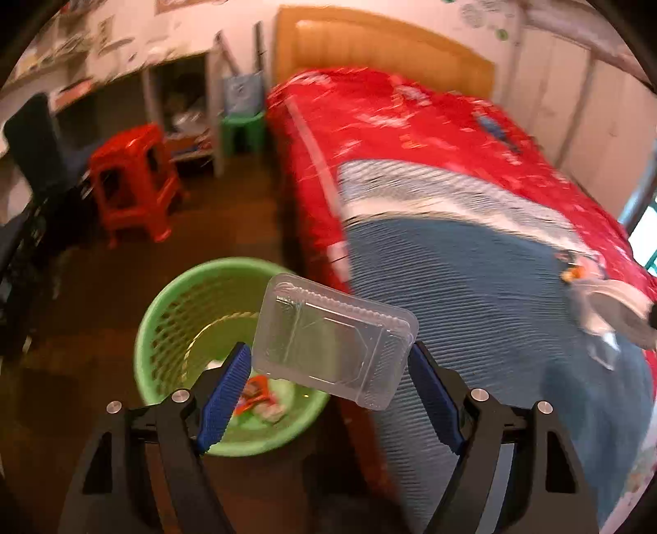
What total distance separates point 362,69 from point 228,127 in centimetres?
87.5

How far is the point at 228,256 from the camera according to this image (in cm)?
92.5

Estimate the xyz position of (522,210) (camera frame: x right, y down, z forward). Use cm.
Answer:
(42.3, -14.9, 41.6)

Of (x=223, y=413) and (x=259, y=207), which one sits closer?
(x=223, y=413)

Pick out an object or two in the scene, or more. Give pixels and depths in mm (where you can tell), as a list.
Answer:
- red stool (132, 181): 712 mm
- green trash basket (177, 304): 337 mm
- clear plastic clamshell box (331, 341)
- green stool (242, 132): 1381 mm

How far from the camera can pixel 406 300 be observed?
0.245 meters

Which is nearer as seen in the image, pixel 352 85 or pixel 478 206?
pixel 478 206

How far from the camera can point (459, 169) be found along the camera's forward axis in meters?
0.464

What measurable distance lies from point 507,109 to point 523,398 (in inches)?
103.93

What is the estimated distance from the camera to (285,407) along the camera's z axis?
1.451 feet

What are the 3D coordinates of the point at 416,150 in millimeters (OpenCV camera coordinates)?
(204, -295, 499)

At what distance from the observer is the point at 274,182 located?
4.219 feet

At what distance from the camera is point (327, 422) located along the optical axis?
59.4 centimetres

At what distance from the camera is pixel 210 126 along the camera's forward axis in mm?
1086

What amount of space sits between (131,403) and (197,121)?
139.1cm

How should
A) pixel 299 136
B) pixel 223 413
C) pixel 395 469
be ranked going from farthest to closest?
pixel 299 136 > pixel 395 469 > pixel 223 413

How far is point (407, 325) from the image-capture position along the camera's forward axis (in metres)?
0.120

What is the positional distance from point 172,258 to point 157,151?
1.750 feet
